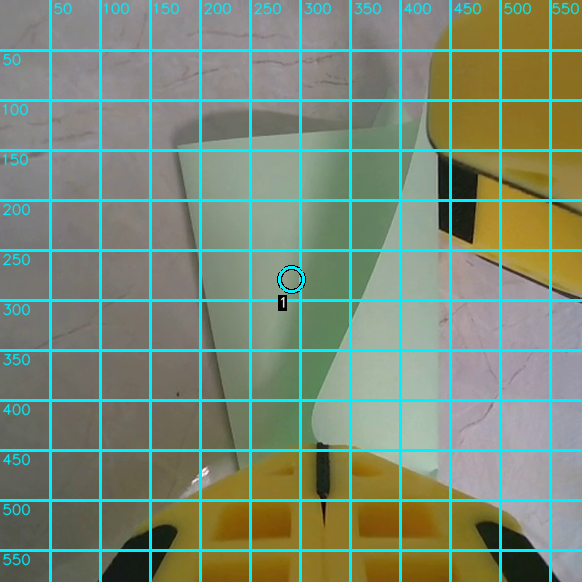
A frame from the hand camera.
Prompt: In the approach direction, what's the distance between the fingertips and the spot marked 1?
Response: 1.0 inches

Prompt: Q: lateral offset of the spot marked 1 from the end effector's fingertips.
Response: 0.3 inches left

